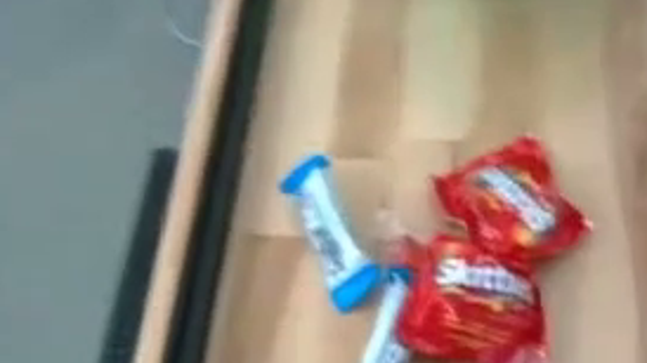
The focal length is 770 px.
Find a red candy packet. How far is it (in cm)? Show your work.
Position in the image: (499, 194)
Edges: (469, 233), (554, 182)
Apparent span = √((554 - 469)² + (233 - 182)²) = 99 px
True span ≈ 5.5 cm
Distance from the camera = focal length · true span / apparent span = 770 · 5.5 / 99 = 42.8 cm
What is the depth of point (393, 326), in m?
0.399
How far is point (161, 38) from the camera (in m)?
1.658
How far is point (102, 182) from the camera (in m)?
1.539
